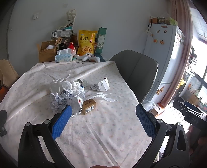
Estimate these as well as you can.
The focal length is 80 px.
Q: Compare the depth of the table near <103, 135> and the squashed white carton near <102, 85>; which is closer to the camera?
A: table
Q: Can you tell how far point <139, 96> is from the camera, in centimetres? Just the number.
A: 51.8
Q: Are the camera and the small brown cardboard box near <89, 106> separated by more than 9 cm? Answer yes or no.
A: Yes
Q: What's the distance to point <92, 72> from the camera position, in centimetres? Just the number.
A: 48.0
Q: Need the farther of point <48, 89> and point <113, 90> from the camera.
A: point <113, 90>
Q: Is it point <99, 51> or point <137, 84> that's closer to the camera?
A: point <137, 84>
